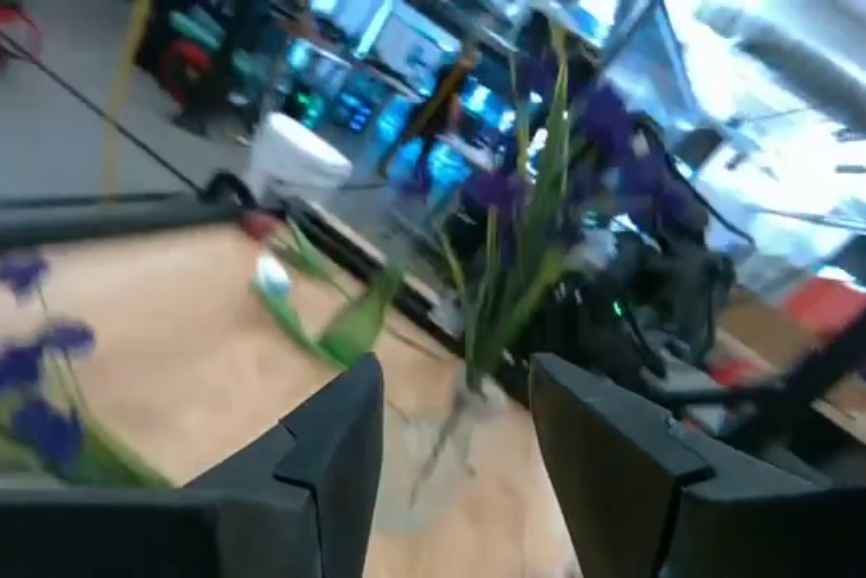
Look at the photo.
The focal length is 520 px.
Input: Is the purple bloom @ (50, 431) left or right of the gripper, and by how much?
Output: Left: 197 mm
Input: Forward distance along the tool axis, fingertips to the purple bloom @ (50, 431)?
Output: About 132 mm
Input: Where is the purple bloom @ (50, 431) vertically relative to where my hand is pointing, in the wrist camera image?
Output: Down: 104 mm
